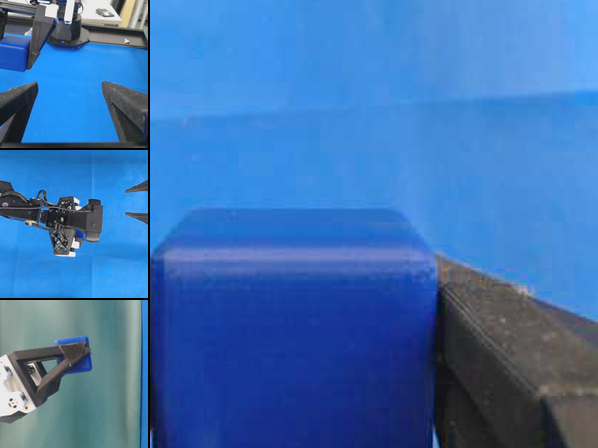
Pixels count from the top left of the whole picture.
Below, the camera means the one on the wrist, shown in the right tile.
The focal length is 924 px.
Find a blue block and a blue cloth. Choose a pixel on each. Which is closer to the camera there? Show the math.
Blue block: at (291, 355), depth ~ 13.5 cm
Blue cloth: at (298, 41), depth ~ 36.3 cm
Depths: 13.5 < 36.3
Answer: blue block
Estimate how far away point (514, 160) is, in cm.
36.7
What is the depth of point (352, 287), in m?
0.13
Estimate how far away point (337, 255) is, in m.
0.13
